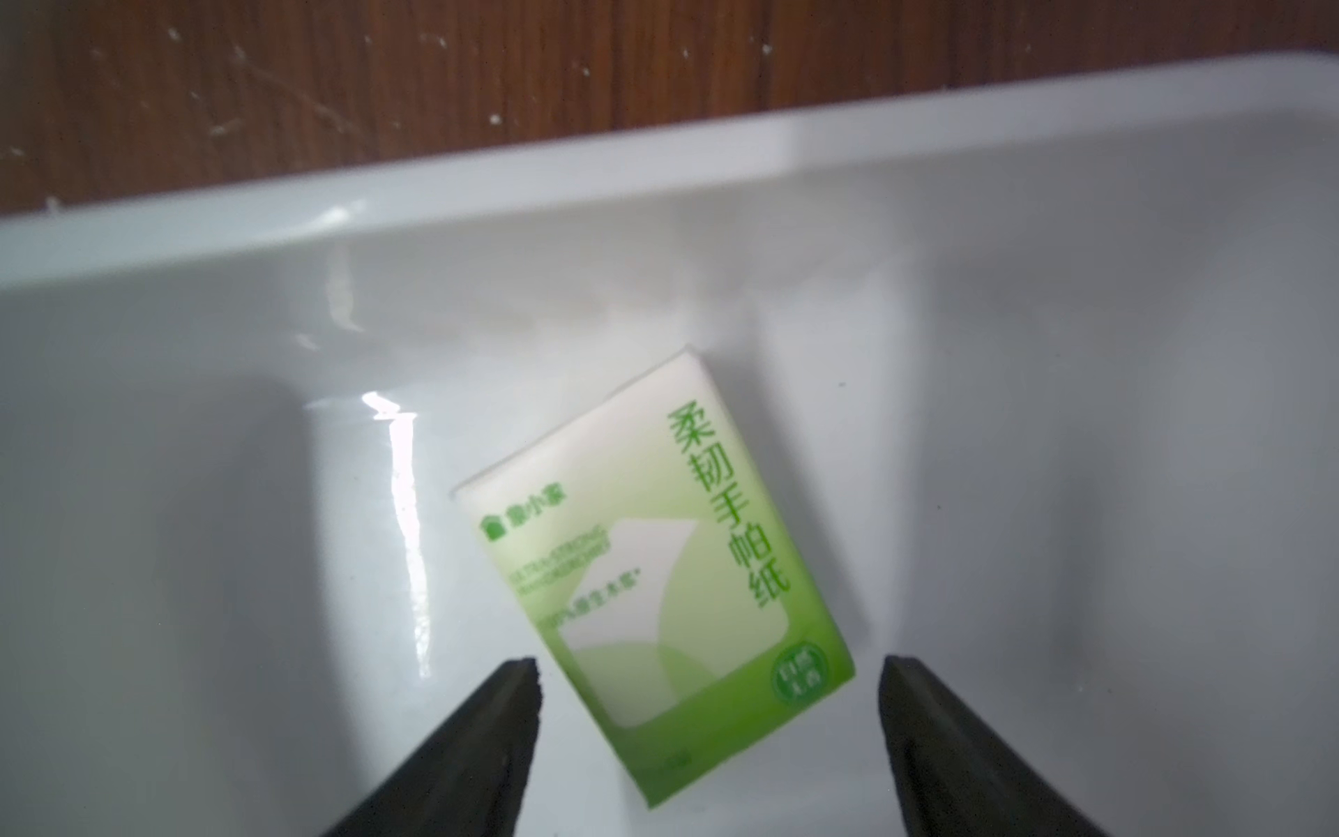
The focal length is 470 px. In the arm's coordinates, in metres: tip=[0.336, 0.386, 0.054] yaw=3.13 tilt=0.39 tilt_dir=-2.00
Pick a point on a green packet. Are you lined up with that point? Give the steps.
Green packet: at (667, 572)
Going straight down, the gripper lands at: (705, 692)
Error right in the image: about -0.009 m
Error up in the image: about 0.026 m
Image right, in the arm's axes = (cos(yaw), sin(yaw)) = (cos(3.13), sin(3.13)) = (-1.000, 0.012)
Image up, in the arm's axes = (-sin(yaw), cos(yaw)) = (-0.012, -1.000)
Move = error right * image right + error up * image up = -0.009 * (-1.000, 0.012) + 0.026 * (-0.012, -1.000) = (0.009, -0.026) m
Goal = tip + move = (0.336, 0.386) + (0.009, -0.026) = (0.345, 0.360) m
Distance to move = sqrt(0.009^2 + (-0.026)^2) = 0.028 m
Lined up (within 0.02 m)? 0.028 >= 0.02, so no
